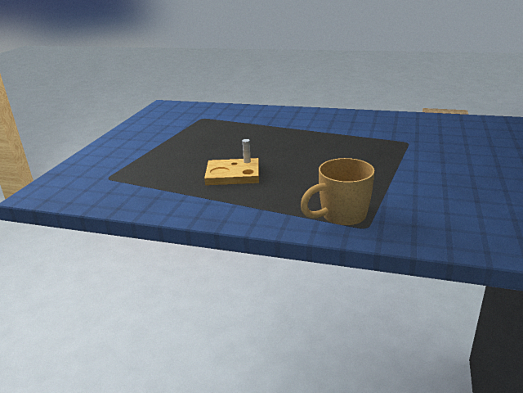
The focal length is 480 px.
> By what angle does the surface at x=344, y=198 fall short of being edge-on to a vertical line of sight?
~4 degrees
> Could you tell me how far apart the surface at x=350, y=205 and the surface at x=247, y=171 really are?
~24 cm
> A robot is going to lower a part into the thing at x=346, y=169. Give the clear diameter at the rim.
~7 cm
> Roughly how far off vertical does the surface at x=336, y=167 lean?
~2 degrees
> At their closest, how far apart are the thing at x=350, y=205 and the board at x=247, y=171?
~14 cm
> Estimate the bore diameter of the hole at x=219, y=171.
~4 cm
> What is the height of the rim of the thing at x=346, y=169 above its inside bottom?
~7 cm
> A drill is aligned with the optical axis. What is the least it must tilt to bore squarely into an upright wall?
~29 degrees
